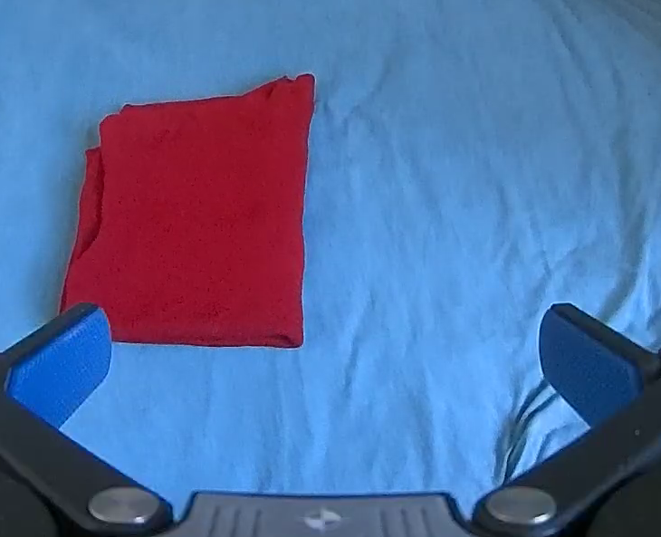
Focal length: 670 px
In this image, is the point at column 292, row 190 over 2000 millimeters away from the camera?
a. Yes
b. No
b.
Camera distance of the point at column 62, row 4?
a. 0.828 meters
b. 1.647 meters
a.
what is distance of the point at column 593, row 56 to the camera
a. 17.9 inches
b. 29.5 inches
b.
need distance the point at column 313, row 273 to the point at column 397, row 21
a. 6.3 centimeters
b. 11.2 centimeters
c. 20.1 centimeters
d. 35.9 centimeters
d.
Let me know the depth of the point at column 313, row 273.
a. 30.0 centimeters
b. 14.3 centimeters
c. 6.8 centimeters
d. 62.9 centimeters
d.
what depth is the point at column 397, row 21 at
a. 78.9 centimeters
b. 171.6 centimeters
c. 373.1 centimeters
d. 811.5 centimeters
a.
